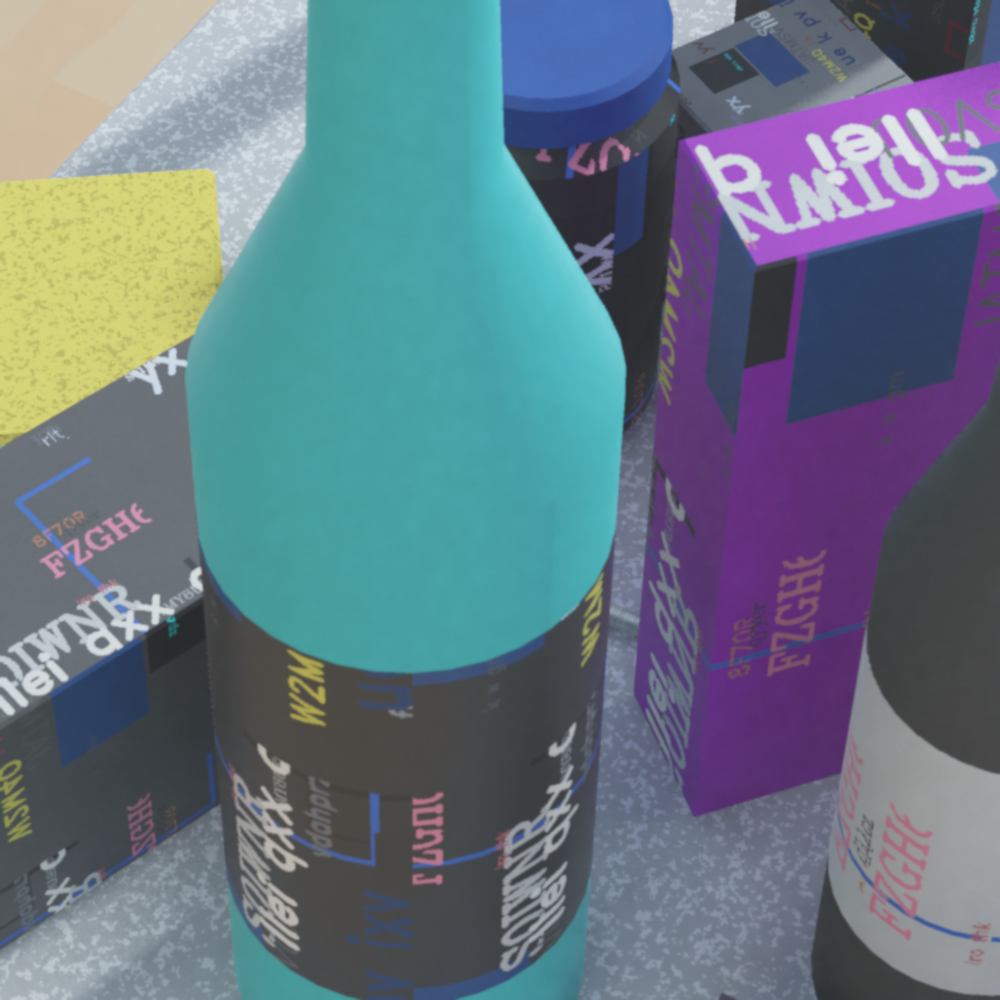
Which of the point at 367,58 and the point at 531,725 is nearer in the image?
the point at 367,58

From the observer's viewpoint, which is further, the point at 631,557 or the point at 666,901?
the point at 631,557

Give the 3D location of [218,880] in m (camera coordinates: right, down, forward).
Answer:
(-0.062, 0.084, 0.716)

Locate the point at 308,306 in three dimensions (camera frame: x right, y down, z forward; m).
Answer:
(-0.031, -0.031, 0.525)

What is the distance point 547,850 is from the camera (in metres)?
0.629

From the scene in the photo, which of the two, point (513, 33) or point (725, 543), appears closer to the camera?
point (725, 543)

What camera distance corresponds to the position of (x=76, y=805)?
0.687 metres

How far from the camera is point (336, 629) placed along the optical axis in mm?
559

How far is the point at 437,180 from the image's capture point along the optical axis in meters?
0.507

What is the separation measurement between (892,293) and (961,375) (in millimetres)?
35

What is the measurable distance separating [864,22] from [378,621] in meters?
0.329

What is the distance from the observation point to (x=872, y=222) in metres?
0.601

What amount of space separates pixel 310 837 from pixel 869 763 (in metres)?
0.108

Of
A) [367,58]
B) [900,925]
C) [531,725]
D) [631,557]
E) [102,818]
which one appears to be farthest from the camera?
[631,557]

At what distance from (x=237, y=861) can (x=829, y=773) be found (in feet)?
0.504

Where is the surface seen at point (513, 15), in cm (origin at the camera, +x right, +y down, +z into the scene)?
(0.3, -10.7, 71.9)

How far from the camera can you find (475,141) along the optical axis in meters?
0.506

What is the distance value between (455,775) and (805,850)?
155 millimetres

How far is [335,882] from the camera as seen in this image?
62.1cm

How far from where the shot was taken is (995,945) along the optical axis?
640 mm

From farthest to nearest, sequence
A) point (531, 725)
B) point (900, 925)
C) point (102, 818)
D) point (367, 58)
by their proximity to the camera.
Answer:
point (102, 818) → point (900, 925) → point (531, 725) → point (367, 58)

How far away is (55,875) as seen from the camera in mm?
699

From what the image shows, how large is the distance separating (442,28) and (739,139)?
14.1 cm
